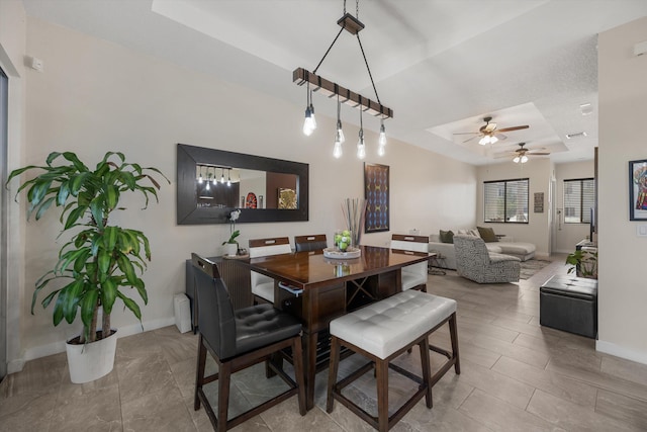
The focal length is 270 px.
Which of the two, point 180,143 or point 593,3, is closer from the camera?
point 593,3

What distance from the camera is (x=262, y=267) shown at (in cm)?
192

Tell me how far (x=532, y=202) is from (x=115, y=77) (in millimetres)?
9806

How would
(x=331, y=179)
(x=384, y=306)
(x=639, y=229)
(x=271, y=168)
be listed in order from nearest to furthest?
(x=384, y=306) → (x=639, y=229) → (x=271, y=168) → (x=331, y=179)

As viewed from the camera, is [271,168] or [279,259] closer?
[279,259]

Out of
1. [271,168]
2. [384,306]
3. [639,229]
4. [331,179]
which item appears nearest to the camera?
[384,306]

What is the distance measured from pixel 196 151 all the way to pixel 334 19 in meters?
1.96

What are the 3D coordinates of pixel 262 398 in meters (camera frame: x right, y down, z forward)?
(-0.41, 1.23, 1.83)

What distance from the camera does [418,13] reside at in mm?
2396

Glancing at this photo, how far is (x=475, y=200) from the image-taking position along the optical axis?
899 cm

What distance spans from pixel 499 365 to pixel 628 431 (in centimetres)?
74

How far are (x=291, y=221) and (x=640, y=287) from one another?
3606mm

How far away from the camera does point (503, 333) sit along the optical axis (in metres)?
2.83

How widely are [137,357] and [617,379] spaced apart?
12.5 feet

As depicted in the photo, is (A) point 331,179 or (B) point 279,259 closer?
(B) point 279,259

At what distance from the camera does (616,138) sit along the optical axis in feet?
7.77

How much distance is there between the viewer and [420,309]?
6.03 feet

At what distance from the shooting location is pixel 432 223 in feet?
22.6

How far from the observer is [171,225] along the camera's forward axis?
9.61 ft

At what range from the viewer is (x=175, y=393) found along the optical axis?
1.88m

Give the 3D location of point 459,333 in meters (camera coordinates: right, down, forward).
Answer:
(1.43, 1.23, 2.82)

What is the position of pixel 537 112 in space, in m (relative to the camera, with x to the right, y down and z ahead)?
(3.75, -1.81, 4.72)

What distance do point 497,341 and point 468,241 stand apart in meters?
2.48
